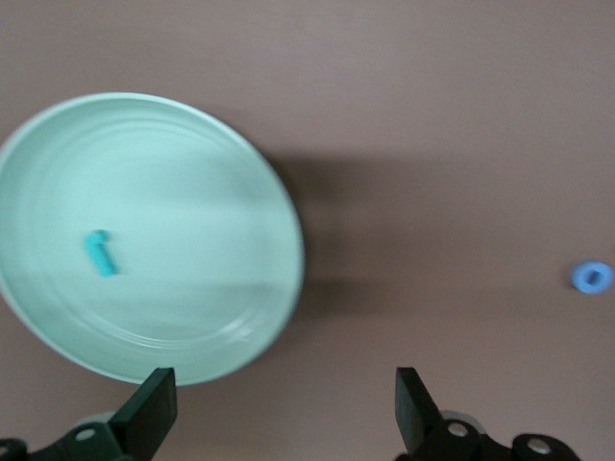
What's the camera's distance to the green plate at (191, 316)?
That's 270mm.
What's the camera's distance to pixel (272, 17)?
That's 216mm.
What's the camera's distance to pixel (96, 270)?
That's 259mm.
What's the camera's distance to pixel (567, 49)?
That's 224mm.
